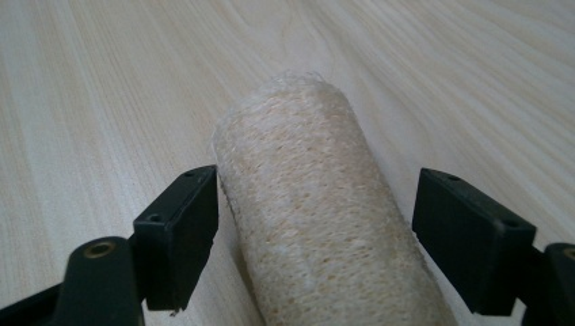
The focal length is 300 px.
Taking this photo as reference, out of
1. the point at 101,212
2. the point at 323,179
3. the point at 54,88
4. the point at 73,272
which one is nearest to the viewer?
the point at 73,272

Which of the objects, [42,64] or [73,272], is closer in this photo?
[73,272]

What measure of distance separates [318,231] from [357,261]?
0.036 ft

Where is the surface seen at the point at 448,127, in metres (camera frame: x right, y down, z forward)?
(0.074, -0.016, 0.135)

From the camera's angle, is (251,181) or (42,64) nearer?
(251,181)

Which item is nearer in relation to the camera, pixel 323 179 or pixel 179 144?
pixel 323 179

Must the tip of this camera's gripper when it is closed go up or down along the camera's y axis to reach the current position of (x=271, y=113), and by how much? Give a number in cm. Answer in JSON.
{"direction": "up", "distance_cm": 2.0}

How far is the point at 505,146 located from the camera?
130 millimetres

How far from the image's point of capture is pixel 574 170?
0.125 metres

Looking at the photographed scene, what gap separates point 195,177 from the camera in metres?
0.084

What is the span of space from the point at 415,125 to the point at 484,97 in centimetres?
4.0

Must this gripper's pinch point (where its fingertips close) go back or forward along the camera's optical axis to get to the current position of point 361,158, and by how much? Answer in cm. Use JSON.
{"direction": "back", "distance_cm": 3.2}

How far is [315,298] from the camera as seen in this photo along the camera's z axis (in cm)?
6.5

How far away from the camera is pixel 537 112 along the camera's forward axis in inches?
5.40

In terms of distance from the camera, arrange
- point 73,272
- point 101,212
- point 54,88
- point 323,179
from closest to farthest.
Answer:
point 73,272
point 323,179
point 101,212
point 54,88

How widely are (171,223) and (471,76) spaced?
0.154 m

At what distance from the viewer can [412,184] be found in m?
0.124

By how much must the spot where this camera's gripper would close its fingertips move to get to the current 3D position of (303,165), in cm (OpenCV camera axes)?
(-0.5, -0.6, -3.7)

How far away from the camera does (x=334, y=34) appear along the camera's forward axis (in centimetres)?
16.0

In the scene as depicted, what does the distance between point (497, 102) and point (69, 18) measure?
0.236 metres

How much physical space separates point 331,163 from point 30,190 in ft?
0.434

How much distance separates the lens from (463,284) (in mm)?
73

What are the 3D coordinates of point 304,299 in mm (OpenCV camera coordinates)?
(4, 31, 66)

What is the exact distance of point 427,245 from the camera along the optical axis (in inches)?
3.44

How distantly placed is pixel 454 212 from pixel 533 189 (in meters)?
0.075

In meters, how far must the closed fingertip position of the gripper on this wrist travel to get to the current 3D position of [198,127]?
0.061

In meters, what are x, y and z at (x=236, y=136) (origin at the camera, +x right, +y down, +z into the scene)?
(-0.014, -0.007, 0.083)
